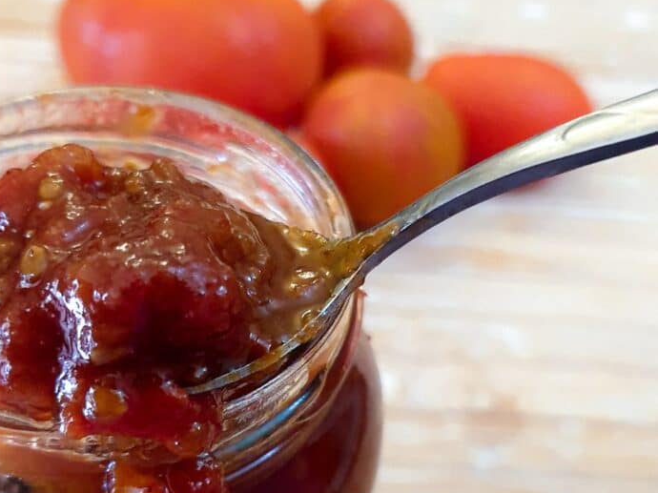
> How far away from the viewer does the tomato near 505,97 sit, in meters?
0.405 meters
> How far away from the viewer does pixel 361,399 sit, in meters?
0.247 meters
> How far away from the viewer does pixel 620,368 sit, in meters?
0.361 meters
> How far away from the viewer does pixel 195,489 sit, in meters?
0.213 meters
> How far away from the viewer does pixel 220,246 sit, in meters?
0.212 meters
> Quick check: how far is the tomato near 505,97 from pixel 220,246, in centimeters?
21.2 centimeters
